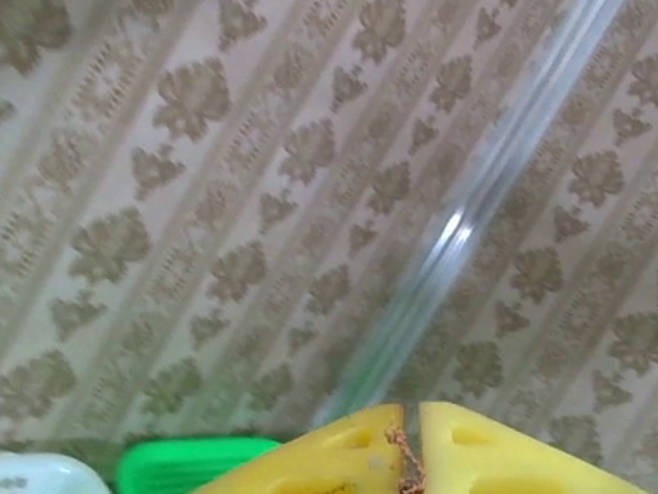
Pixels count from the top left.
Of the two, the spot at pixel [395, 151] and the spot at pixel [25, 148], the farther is the spot at pixel [395, 151].
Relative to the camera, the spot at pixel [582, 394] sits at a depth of 74 cm.
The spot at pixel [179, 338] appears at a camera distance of 66 cm.
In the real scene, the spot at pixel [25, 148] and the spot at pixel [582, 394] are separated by 60 cm, point to point.
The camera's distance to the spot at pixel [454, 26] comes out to 67 cm.
